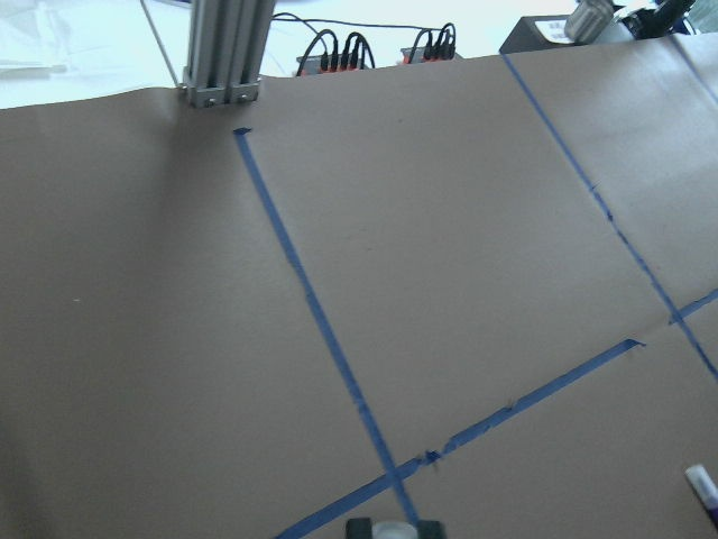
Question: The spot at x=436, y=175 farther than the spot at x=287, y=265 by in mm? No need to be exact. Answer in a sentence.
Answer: Behind the spot at x=287, y=265, at a greater camera distance, sits the spot at x=436, y=175, by 111 mm.

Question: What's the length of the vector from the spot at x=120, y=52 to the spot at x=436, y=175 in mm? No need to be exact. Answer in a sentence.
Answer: The vector from the spot at x=120, y=52 to the spot at x=436, y=175 has a length of 406 mm.

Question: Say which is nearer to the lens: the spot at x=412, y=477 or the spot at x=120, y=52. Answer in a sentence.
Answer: Comparing the spot at x=412, y=477 with the spot at x=120, y=52, the nearer to the camera is the spot at x=412, y=477.

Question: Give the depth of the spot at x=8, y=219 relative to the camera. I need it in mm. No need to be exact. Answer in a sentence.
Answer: The distance from the camera to the spot at x=8, y=219 is 395 mm.

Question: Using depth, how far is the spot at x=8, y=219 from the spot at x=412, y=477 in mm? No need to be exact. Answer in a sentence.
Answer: The straight-line distance between the spot at x=8, y=219 and the spot at x=412, y=477 is 367 mm.

